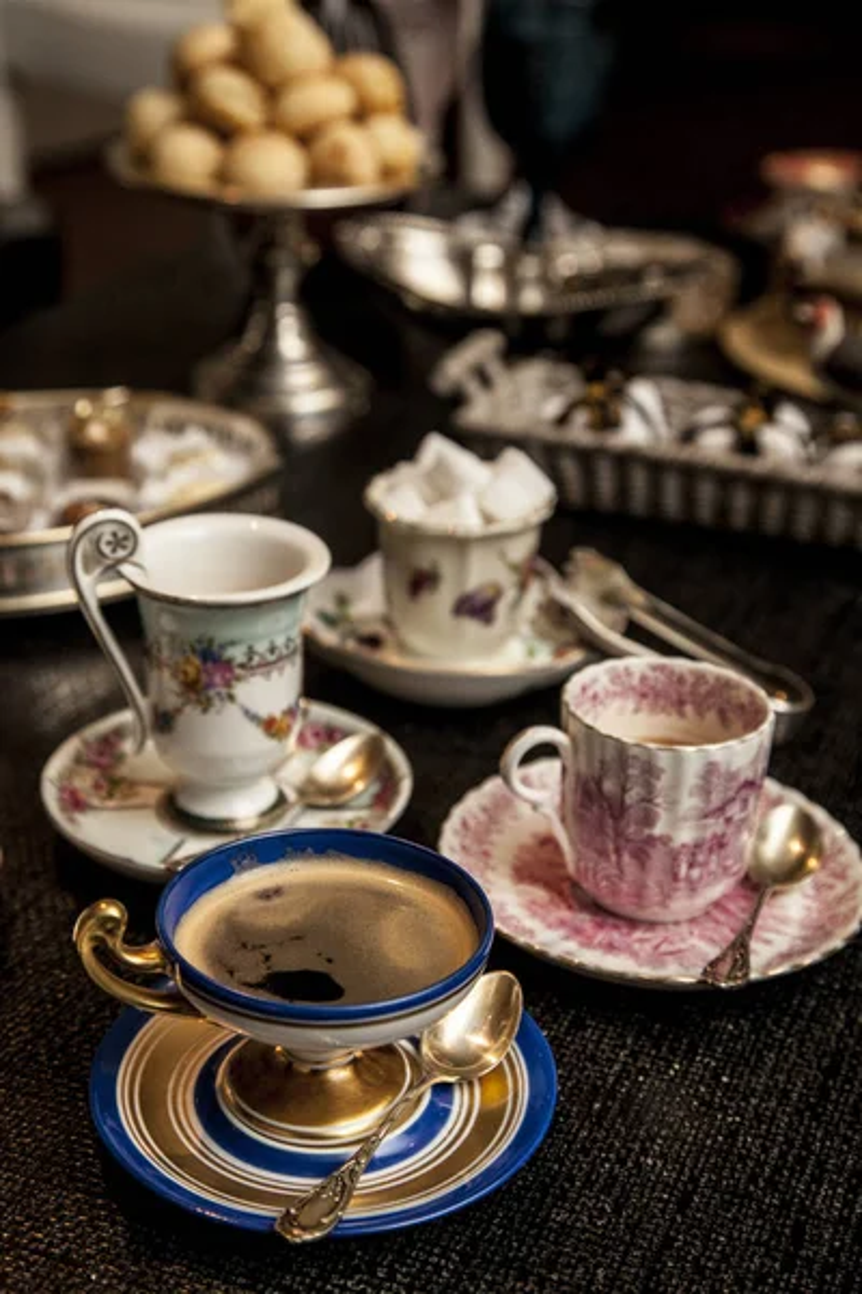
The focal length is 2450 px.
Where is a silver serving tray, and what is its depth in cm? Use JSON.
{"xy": [535, 270], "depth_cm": 132.8}
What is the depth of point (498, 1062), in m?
0.68
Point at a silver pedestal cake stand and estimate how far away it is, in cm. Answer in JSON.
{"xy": [276, 309], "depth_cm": 123.6}
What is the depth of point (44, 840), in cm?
81.1
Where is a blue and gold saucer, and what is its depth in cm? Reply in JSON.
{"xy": [263, 1169], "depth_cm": 65.1}
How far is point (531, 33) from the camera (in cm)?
132.8
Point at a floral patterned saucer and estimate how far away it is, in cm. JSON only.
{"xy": [141, 788], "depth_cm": 82.0}
